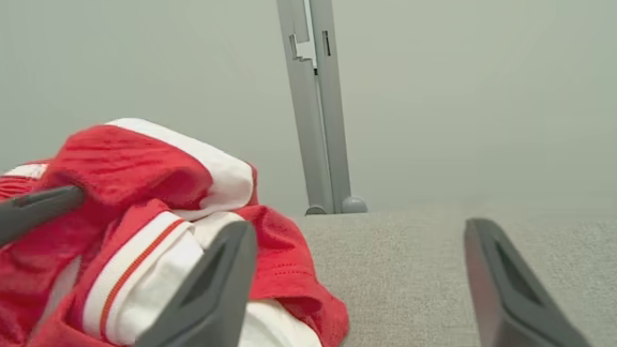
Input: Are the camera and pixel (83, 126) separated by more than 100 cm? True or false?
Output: False.
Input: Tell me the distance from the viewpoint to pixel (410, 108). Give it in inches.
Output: Approx. 30.6 in.
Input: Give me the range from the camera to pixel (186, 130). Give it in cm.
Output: Approx. 83.2 cm.
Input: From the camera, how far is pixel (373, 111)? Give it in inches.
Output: Approx. 31.0 in.
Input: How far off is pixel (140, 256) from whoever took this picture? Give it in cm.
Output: Approx. 22.8 cm.
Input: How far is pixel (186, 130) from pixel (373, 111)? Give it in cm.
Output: Approx. 28.8 cm.
